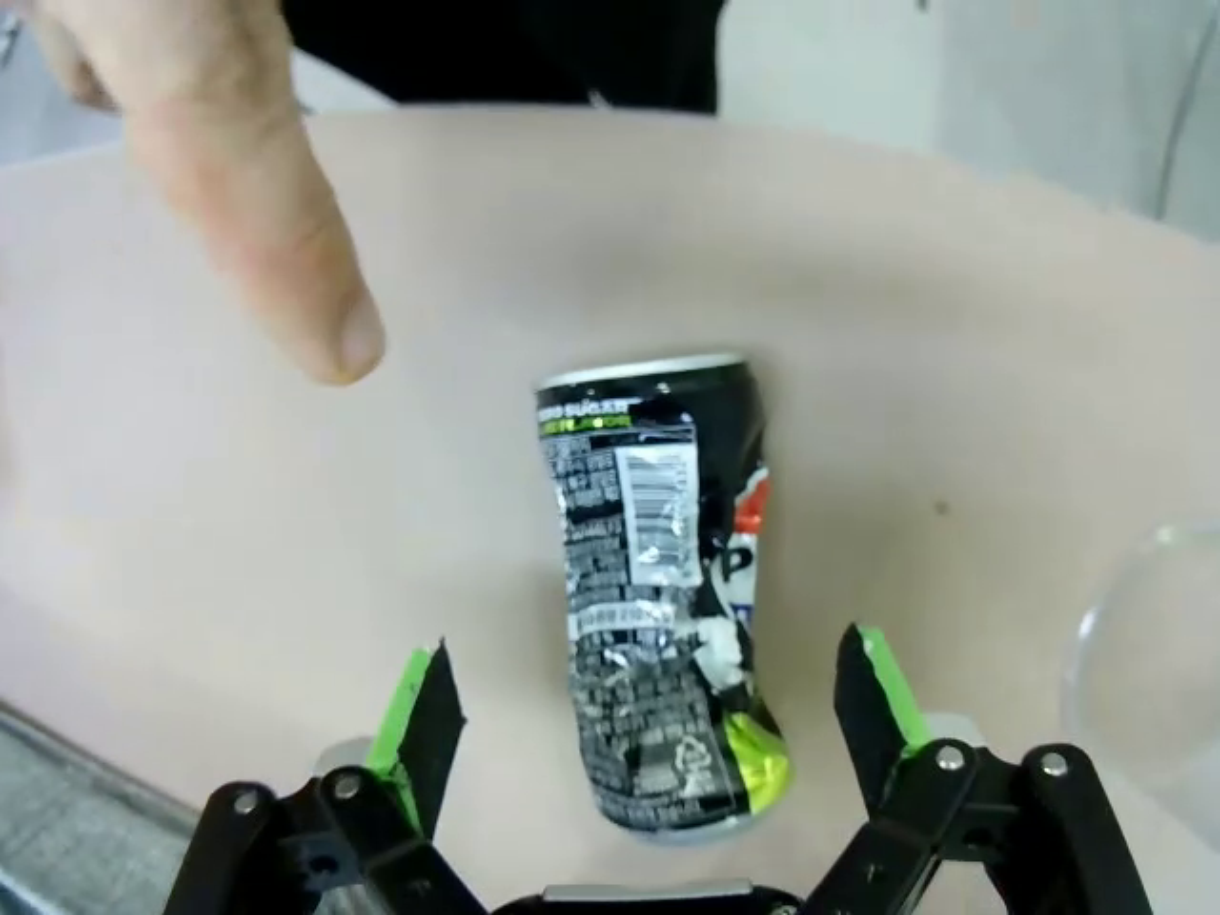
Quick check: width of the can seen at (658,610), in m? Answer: 0.041 m
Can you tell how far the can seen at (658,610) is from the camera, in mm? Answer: 145 mm
